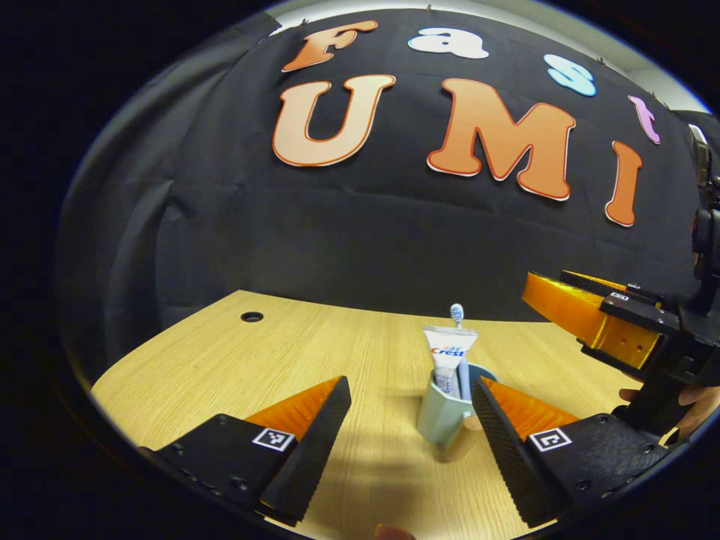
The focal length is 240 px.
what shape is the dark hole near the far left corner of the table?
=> round, like an oval from here
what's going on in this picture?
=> black and orange grippers are over a pale wooden table with a cup holding a toothbrush and a tube of crest toothpaste, in front of a black backdrop that reads "fast umi".
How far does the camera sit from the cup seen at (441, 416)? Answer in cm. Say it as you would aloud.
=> Twenty-one centimetres.
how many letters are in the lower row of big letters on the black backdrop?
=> there are three letters in that row.
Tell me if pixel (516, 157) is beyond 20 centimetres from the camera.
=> Yes.
